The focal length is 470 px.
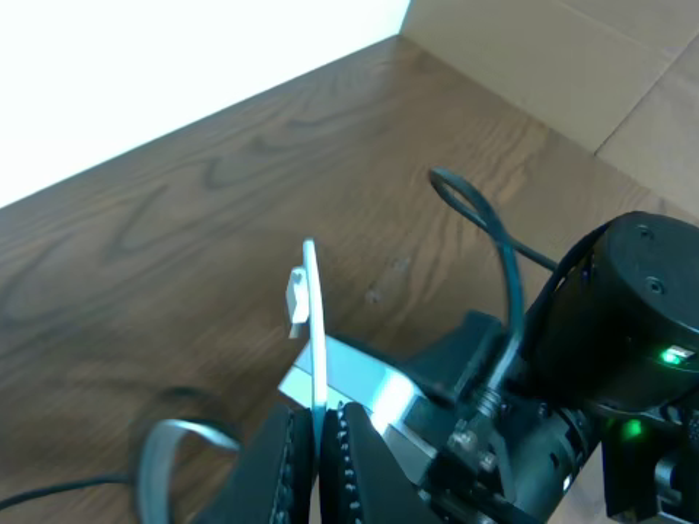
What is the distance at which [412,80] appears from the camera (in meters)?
0.796

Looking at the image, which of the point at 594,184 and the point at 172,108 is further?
the point at 594,184

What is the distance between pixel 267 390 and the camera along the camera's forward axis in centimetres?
38.7

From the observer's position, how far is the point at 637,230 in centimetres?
17.4

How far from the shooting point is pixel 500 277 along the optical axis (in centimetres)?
56.2

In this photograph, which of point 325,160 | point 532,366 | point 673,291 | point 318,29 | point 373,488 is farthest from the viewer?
point 318,29

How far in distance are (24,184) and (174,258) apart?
0.157m

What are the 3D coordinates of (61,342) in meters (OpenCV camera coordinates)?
(-0.228, 0.064, 0.358)

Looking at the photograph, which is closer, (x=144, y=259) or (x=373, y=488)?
(x=373, y=488)

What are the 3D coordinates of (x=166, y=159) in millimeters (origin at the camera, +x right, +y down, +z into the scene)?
(-205, -115, 516)

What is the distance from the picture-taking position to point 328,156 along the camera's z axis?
1.982ft

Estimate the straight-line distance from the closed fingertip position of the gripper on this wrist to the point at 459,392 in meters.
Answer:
0.057

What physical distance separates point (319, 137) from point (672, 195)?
22.79 inches

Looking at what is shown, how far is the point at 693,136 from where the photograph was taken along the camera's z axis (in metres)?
0.723

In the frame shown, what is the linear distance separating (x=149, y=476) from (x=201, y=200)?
0.277 meters

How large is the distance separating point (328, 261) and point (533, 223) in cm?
31.2

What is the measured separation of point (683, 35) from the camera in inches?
26.21

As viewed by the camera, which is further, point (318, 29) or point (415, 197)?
point (318, 29)

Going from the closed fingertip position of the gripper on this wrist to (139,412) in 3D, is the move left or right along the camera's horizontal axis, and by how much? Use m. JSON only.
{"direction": "left", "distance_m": 0.151}

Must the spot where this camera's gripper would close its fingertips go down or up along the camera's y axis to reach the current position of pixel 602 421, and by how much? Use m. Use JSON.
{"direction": "down", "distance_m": 0.032}

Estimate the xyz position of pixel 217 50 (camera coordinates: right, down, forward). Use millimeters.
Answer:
(-150, -241, 526)

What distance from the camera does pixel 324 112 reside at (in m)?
0.662

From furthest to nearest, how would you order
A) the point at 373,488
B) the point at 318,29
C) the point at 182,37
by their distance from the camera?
the point at 318,29, the point at 182,37, the point at 373,488

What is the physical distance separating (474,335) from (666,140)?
766 millimetres

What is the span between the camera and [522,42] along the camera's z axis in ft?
2.548

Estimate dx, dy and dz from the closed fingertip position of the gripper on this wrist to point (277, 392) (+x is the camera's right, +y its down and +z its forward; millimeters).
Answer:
(-53, 74, 294)

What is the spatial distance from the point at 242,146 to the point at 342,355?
47.3 cm
